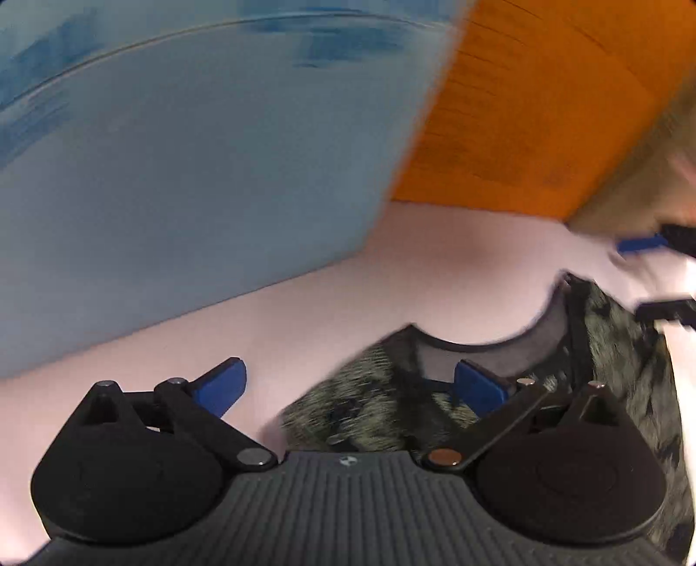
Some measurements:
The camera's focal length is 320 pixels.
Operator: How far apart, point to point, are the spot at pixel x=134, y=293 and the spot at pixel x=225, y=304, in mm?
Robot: It comes to 50 millimetres.
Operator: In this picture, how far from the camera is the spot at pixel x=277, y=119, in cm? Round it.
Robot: The depth is 8 centimetres.
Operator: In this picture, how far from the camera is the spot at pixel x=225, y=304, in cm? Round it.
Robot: It's about 15 centimetres away.
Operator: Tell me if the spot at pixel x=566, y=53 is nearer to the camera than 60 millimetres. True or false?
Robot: false
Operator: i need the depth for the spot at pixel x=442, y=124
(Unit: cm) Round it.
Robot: 15 centimetres.
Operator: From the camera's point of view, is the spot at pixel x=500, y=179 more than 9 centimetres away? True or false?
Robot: true
